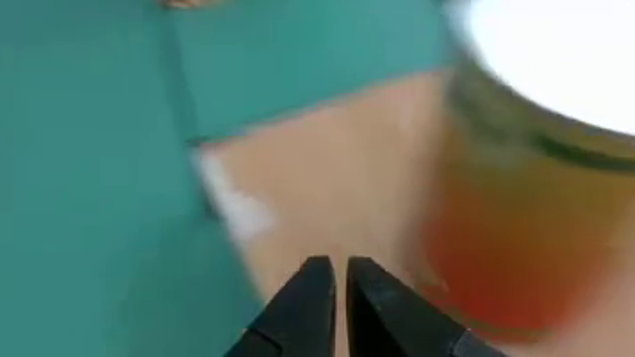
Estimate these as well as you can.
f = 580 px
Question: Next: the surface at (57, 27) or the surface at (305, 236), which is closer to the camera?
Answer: surface at (305, 236)

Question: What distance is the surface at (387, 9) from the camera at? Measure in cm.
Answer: 37

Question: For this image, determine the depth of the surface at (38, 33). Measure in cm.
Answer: 35

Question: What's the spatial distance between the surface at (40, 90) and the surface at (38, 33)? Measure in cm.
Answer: 5

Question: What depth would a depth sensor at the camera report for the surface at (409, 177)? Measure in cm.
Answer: 23

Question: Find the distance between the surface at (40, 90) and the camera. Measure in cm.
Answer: 32

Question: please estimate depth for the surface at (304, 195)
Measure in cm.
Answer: 22

